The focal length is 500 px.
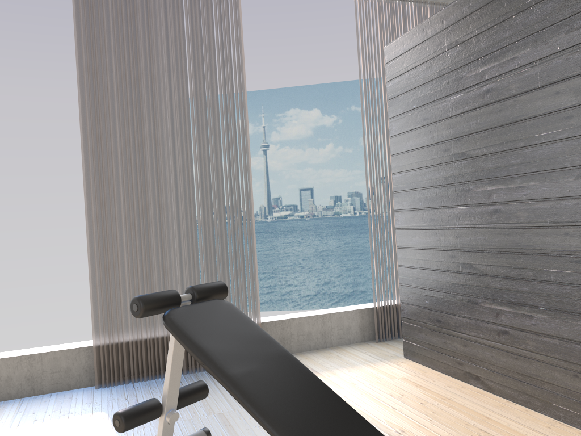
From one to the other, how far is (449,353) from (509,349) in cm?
50

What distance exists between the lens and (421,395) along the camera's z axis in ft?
8.93

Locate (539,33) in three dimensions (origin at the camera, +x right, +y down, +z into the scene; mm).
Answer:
(1123, -829, 2266)

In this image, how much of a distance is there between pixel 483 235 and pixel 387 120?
1594mm

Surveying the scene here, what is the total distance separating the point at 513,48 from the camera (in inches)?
95.0

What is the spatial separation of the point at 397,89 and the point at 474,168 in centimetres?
91

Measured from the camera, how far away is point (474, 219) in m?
2.73

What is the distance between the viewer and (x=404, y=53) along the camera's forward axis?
3.26 metres

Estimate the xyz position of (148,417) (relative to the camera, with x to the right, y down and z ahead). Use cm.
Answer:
(-56, 79, 198)

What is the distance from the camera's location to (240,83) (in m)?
3.60

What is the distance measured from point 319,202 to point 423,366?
29689 mm

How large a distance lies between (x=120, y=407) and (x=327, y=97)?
31387 millimetres

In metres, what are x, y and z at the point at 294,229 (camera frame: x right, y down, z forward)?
(0.24, 0.77, 33.12)

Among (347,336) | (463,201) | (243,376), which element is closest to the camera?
(243,376)

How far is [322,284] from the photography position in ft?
108

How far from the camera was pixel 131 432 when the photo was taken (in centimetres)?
246

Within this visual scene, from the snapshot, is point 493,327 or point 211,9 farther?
point 211,9

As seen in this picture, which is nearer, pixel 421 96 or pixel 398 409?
pixel 398 409

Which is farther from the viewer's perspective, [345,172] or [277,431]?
[345,172]

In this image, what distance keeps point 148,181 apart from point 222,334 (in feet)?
5.96

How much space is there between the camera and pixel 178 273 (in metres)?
3.38

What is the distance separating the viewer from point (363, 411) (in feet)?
8.36

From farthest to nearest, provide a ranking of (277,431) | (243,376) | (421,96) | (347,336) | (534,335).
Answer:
(347,336)
(421,96)
(534,335)
(243,376)
(277,431)
